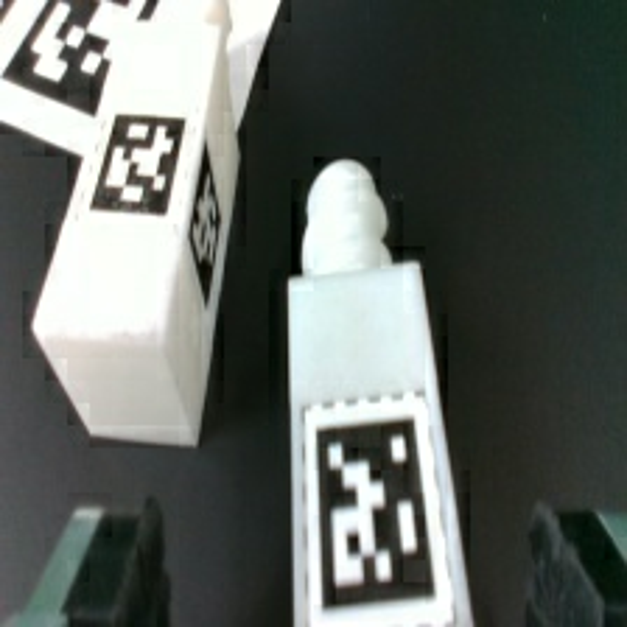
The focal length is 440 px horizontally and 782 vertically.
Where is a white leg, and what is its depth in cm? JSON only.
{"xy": [362, 421], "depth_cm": 8.6}
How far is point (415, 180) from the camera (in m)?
0.151
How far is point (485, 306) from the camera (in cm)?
13.3
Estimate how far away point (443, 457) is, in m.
0.083
